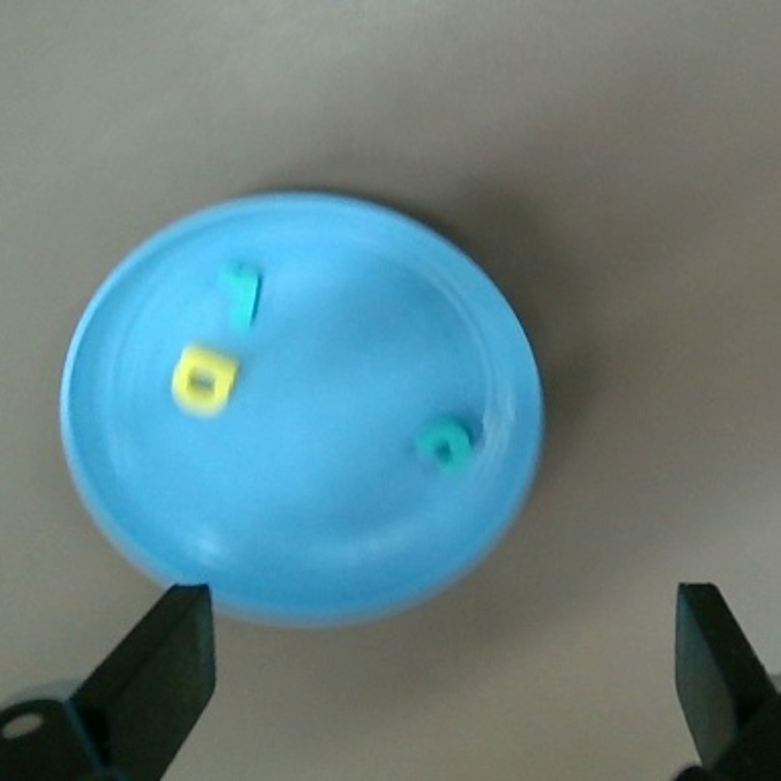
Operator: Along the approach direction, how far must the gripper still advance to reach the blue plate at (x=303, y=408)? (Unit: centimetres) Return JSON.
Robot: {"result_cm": 18.3}
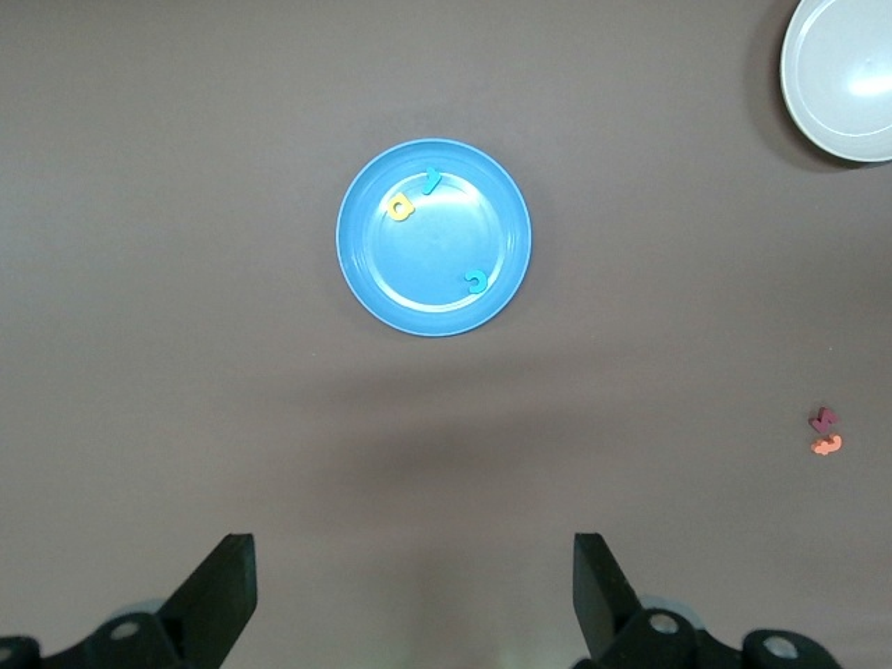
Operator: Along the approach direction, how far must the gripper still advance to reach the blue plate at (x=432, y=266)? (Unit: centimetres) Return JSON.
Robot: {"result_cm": 41.5}
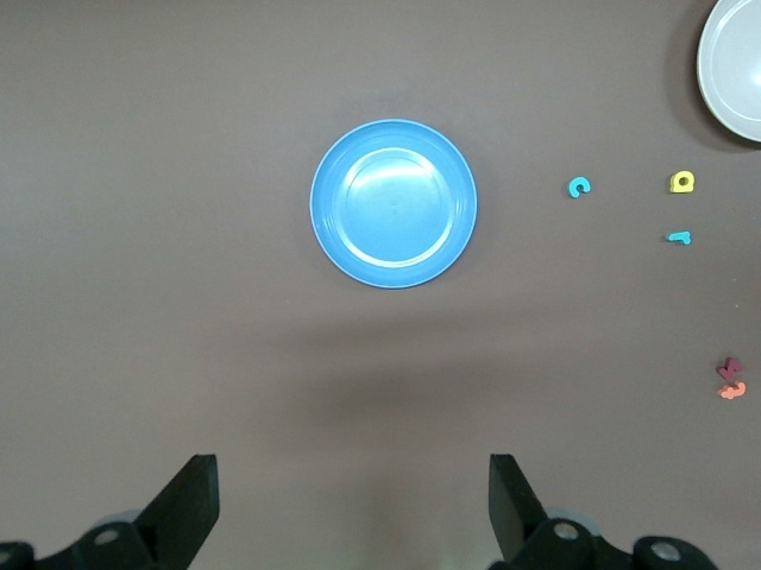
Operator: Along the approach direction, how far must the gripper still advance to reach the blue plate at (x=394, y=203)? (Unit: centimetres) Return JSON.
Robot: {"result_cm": 41.1}
